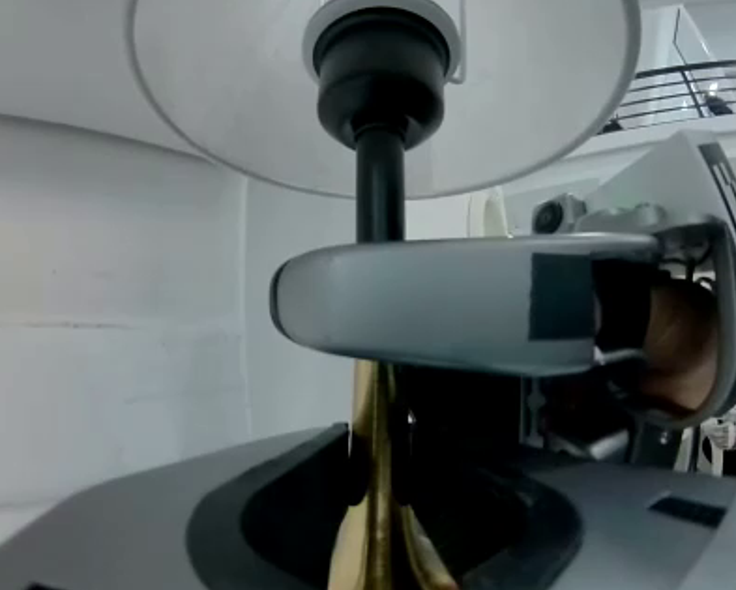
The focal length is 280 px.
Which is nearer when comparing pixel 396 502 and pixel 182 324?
pixel 396 502

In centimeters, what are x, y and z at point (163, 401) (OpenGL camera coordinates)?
(-24.1, -12.8, -28.3)

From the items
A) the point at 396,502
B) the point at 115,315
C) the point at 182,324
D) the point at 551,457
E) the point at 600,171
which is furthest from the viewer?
the point at 600,171

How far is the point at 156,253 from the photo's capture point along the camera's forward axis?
0.29 m

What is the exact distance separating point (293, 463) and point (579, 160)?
4.17 metres

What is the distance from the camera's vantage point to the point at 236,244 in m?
0.37

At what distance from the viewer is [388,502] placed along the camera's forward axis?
8.8 centimetres

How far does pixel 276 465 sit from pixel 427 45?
0.499 feet

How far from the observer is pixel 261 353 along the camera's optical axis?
36.4cm

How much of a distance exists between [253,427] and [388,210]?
0.38 metres

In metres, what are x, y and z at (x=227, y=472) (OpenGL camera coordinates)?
(-0.038, -0.048, -0.065)

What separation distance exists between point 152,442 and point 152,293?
0.18 m

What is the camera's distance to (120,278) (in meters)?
0.26

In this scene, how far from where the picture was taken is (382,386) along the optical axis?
0.09 metres

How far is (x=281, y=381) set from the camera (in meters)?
0.37

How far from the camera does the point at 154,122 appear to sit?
9.69 inches

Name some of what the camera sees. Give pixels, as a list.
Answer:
- shade (223, 45)
